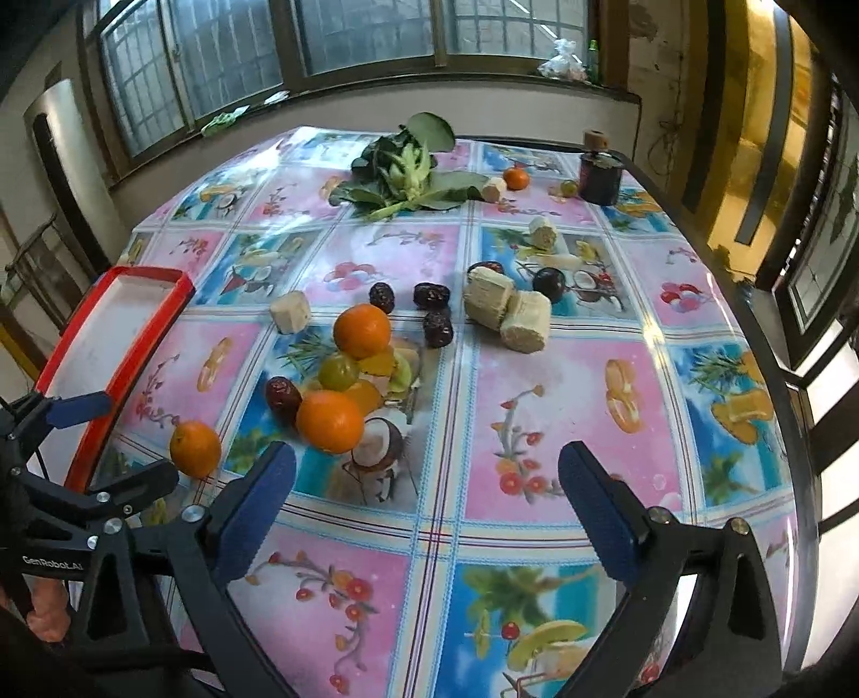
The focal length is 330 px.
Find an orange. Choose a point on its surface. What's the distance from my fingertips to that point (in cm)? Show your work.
Where the fingertips would meet: pixel (428, 445), depth ≈ 12.9 cm
Orange: pixel (362, 328), depth ≈ 18.3 cm
Forward = object depth - fingertip depth = 18.3 - 12.9 = 5.4 cm
Right of the fingertips ≈ -3.6 cm
Down from the fingertips ≈ -5.1 cm
Distance = sqrt(forward^2 + right^2 + down^2) = sqrt(5.4^2 + (-3.6)^2 + (-5.1)^2) = 8.3 cm
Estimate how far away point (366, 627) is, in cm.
10.7
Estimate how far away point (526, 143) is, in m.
0.461
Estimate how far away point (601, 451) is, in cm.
15.0
